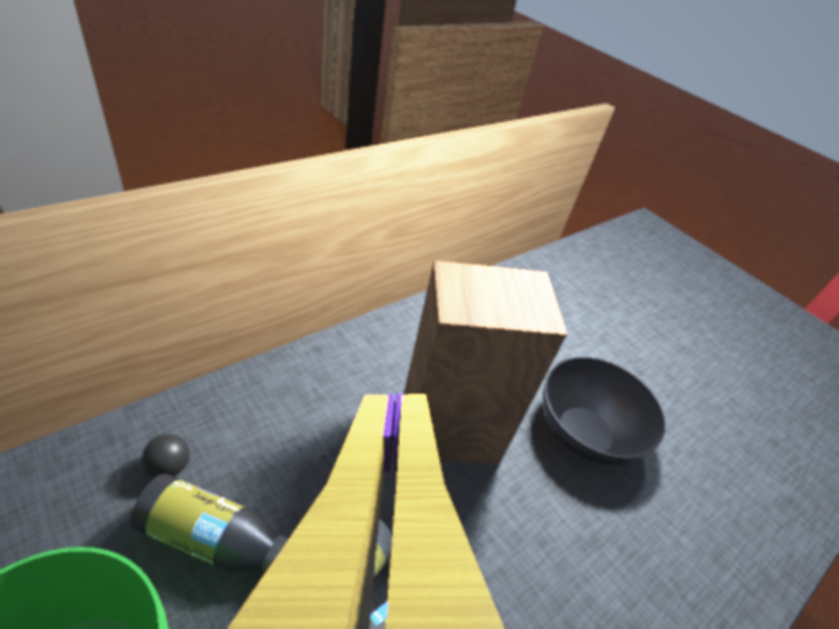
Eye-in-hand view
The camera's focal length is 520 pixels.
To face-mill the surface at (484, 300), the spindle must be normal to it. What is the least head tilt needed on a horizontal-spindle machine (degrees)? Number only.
90
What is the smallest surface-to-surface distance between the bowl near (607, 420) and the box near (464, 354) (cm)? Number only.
4
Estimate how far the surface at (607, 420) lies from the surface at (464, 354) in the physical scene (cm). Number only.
27
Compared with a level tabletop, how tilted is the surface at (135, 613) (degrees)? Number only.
68
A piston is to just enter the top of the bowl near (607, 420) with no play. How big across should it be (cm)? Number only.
13
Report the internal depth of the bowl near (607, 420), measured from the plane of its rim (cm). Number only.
5
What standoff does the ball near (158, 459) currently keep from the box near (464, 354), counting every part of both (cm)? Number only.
20
